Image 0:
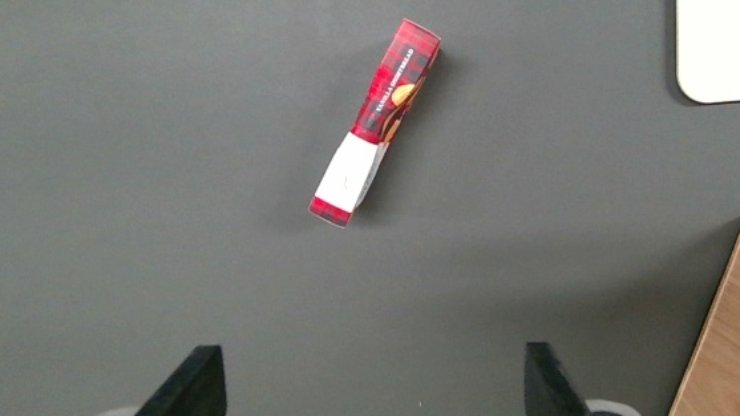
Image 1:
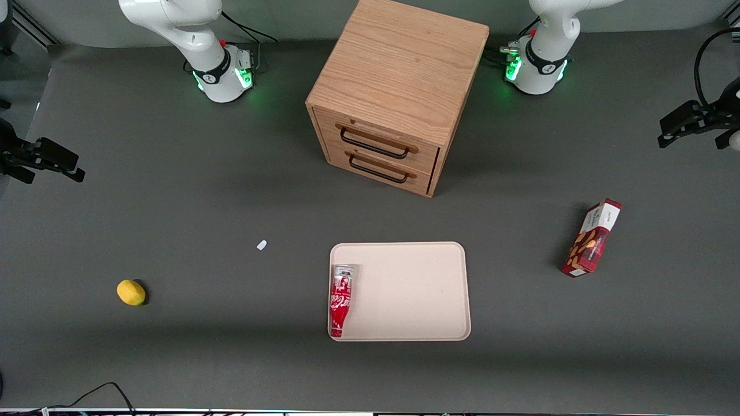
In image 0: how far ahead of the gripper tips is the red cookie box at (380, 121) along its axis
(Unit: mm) 343 mm
